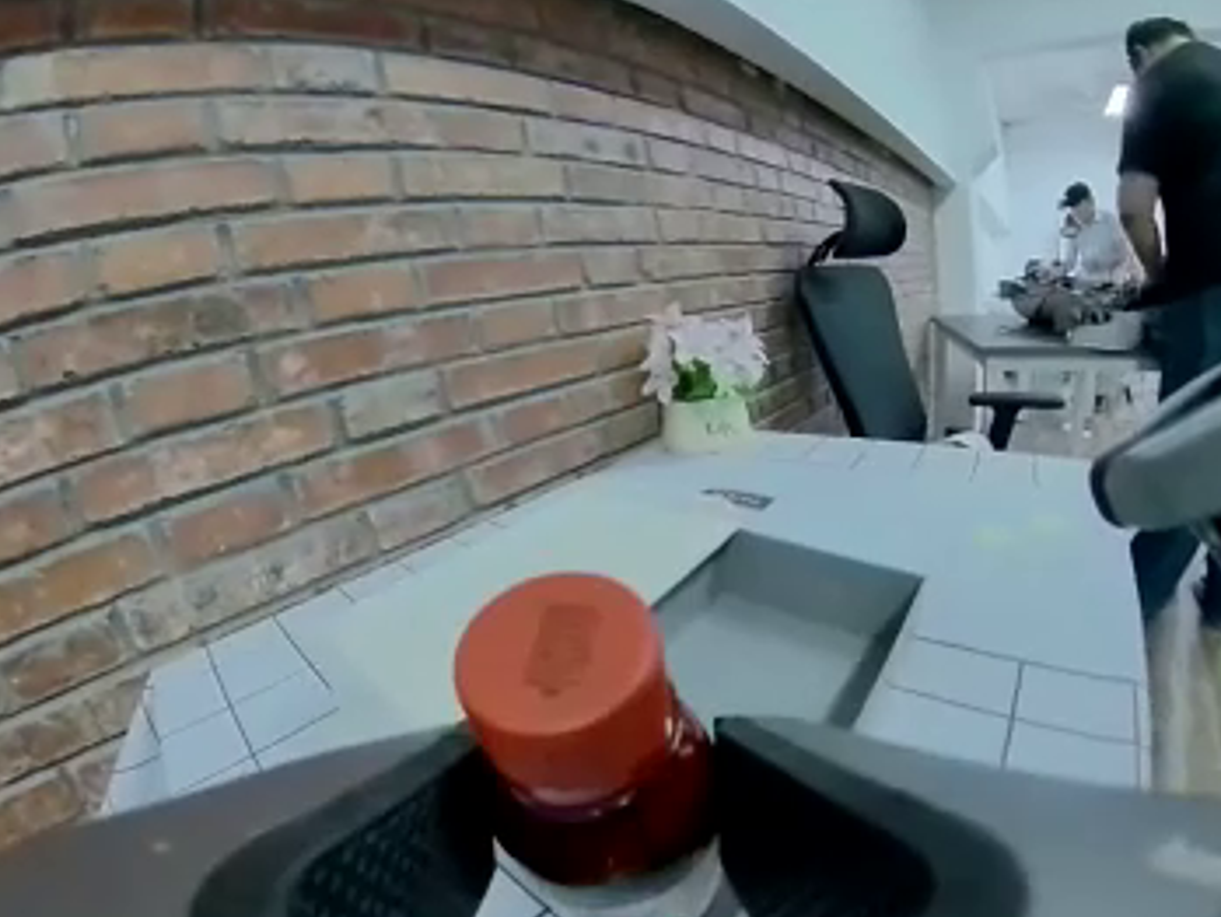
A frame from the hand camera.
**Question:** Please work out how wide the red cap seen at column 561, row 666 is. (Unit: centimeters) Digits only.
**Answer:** 2.6

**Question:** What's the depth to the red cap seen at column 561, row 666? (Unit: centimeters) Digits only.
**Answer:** 6.7

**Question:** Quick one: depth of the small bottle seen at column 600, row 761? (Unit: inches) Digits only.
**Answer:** 2.5

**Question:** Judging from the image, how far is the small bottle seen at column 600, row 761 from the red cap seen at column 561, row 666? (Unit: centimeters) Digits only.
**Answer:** 1.4

